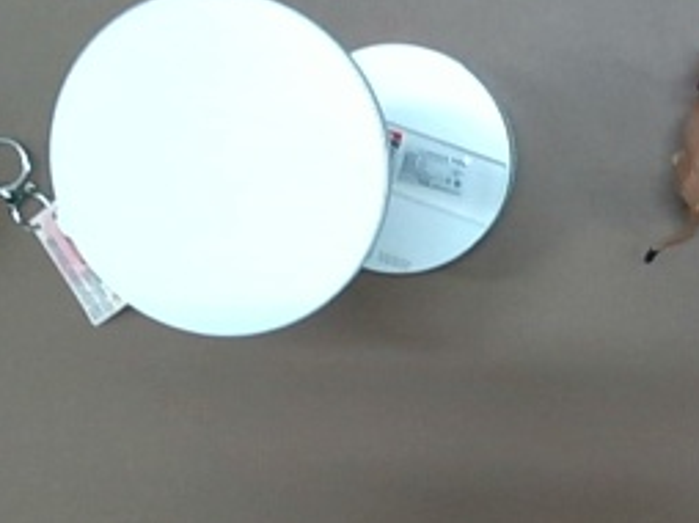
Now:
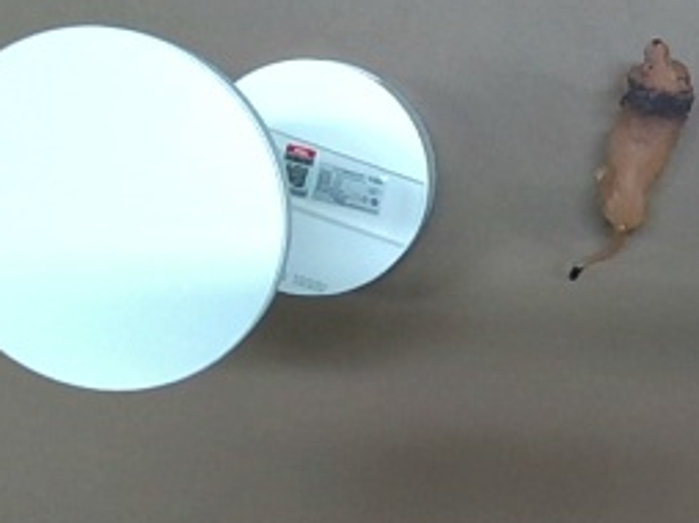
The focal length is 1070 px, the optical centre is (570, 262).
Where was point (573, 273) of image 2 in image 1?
[649, 256]
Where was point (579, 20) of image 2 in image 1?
[657, 9]
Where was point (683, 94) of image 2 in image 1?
out of view
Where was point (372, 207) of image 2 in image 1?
[455, 189]
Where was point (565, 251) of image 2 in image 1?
[641, 234]
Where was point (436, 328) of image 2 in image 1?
[514, 309]
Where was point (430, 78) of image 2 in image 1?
[512, 65]
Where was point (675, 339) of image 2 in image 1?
out of view
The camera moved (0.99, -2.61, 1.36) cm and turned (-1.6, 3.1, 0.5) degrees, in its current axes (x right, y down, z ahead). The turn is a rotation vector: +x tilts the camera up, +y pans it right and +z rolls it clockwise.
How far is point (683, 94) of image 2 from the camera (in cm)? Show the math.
Match in image 1: out of view, so can't triangulate
Depth ≈ 49.0 cm
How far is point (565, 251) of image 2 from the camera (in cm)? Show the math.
Match in image 1: (641, 234)
Lens distortion: small
With the camera's turn undone = (641, 234) rotated by (1.6, -3.1, -0.5) degrees = (583, 204)
Disparity in y = 204 - 251 = -47 px
Pixels from centre = 204 - 262 = -58 px
Depth = (focal length × move down - pixels from centre × move ahead) / disparity = (1070 × (-2.61) - (-58) × 1.36) / (-47) = (-2792.7 - (-78.88)) / (-47) = -2713.82 / (-47) = 57.7 cm
